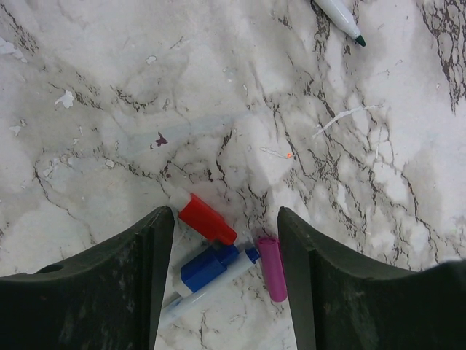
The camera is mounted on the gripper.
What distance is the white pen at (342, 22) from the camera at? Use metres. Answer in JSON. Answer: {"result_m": 0.137}
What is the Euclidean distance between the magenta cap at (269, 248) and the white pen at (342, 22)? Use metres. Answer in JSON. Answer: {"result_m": 0.122}
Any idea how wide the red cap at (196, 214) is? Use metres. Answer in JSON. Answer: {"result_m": 0.014}
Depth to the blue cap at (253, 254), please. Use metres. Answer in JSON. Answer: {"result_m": 0.163}
